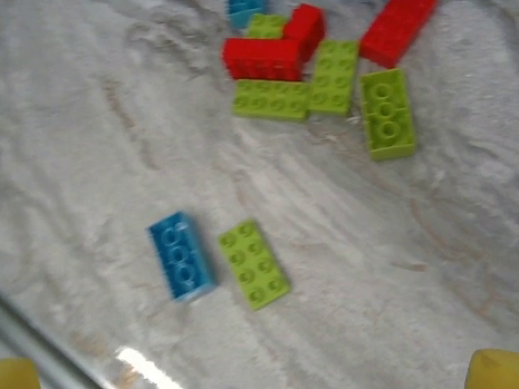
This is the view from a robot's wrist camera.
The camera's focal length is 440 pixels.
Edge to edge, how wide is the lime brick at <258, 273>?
about 0.03 m
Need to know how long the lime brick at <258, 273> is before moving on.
about 0.06 m
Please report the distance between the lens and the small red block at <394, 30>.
about 0.34 m
